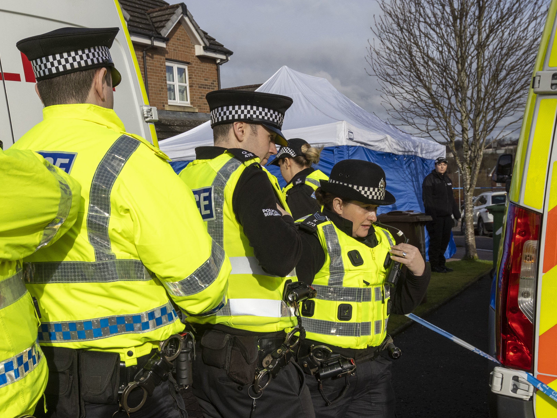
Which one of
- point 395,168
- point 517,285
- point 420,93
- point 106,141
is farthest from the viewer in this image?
point 420,93

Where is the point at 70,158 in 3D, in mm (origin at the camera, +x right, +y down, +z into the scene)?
(-559, -135, 1785)

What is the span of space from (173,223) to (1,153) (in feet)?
1.64

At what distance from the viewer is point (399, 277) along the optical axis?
9.91 ft

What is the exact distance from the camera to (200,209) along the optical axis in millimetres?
2334

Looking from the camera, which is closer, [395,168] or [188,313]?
[188,313]

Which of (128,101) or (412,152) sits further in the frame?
(412,152)

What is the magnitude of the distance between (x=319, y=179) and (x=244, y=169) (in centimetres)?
94

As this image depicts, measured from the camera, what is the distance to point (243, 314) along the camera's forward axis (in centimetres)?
232

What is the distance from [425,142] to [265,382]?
12.5 metres

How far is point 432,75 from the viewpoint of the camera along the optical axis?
15.4 metres

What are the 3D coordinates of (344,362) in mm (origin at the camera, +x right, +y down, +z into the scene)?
(252, 604, 2669)

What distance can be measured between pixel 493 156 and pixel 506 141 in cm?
1920

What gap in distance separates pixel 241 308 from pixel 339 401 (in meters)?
0.68

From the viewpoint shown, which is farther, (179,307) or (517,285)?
(517,285)

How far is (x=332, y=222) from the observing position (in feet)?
9.16

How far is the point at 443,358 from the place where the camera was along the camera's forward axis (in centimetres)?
631

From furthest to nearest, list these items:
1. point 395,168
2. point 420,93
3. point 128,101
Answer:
1. point 420,93
2. point 395,168
3. point 128,101

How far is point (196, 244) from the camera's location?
1808 mm

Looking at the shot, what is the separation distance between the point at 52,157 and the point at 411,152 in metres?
11.9

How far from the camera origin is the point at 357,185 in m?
2.74

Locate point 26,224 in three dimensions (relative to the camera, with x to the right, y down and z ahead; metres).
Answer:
(-0.56, 0.03, 1.46)

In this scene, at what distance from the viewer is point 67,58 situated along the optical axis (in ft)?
6.24
